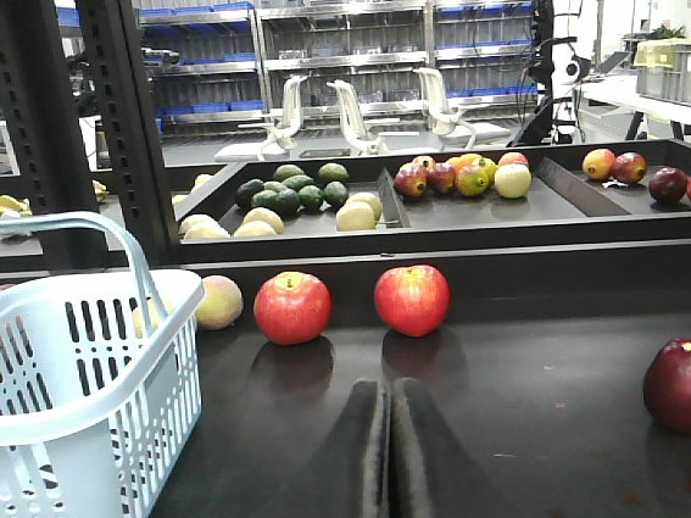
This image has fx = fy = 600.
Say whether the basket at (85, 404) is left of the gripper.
Yep.
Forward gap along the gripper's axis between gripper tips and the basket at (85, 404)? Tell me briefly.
Something like 228mm.
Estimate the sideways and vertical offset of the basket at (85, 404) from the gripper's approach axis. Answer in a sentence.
It's 187mm to the left and 142mm down in the gripper's frame.
